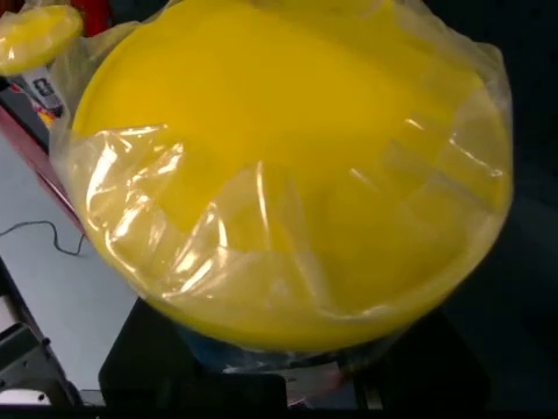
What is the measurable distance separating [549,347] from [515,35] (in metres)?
0.236

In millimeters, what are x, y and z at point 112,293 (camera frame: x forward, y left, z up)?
(1324, 605, -307)

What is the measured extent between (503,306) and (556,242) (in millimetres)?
83

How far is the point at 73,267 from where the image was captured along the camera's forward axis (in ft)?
4.575

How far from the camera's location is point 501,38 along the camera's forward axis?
0.311 meters

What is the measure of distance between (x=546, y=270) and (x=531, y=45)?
181 millimetres

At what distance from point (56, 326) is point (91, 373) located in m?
0.236

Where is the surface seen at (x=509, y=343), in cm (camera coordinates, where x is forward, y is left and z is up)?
(31.1, -17.6, -10.3)

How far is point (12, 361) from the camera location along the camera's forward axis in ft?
1.472

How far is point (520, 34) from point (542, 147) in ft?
0.334

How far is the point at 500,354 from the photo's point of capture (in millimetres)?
308

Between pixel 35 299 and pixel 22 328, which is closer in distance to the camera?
pixel 22 328

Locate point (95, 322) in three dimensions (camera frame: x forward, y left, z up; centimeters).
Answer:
(128.5, 64.8, -40.3)

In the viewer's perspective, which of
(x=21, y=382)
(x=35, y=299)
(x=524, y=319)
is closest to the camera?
(x=524, y=319)

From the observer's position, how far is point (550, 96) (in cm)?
31.7

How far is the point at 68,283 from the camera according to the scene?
4.487 ft

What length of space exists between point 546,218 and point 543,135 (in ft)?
0.261

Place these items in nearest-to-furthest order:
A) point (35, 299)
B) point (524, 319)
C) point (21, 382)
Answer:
point (524, 319) → point (21, 382) → point (35, 299)

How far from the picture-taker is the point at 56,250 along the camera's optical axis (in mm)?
1436

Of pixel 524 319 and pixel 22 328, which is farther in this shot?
pixel 22 328

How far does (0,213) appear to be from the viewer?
1.540 m

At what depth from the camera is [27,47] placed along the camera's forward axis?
0.208 meters
